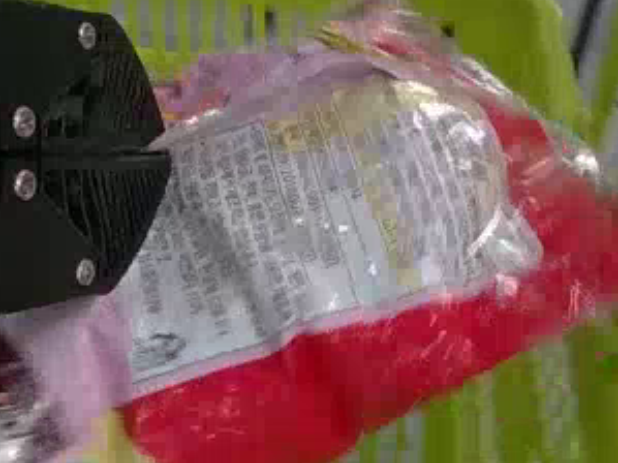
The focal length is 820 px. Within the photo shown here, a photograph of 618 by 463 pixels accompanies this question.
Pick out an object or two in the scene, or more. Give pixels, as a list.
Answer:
- red-and-pink snack bag (325, 259)
- basket (534, 7)

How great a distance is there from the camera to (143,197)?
0.17m

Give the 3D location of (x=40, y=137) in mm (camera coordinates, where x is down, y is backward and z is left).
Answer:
(-17, -148, 46)

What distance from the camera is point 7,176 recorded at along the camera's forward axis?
13.8 cm

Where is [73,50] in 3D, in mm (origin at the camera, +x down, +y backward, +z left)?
(-33, -151, 42)

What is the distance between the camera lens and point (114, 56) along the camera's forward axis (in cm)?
16.3

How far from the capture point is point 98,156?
0.16m

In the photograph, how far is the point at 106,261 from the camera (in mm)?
158

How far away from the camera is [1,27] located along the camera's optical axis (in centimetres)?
13.5

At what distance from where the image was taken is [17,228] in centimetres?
14.0

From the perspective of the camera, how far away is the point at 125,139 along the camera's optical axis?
172 mm
